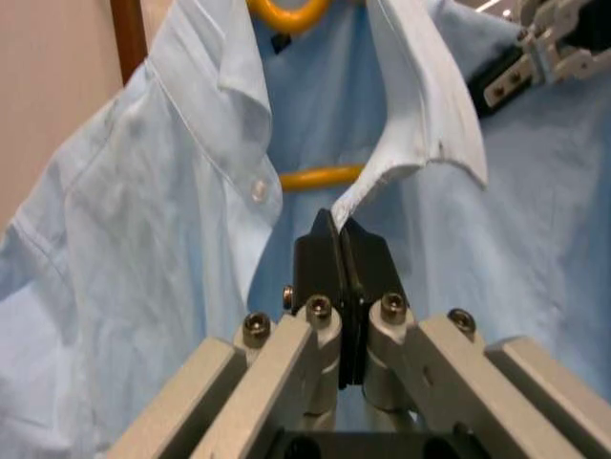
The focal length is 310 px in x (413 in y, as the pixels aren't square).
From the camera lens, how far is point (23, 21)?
0.49m

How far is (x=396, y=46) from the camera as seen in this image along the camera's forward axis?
0.14 m

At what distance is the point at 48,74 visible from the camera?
0.51 meters

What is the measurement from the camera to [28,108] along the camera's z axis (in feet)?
1.60

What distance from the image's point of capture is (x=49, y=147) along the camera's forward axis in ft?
1.68

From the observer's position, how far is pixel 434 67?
0.430 ft

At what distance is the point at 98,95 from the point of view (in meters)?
0.59

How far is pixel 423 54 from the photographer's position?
0.431ft
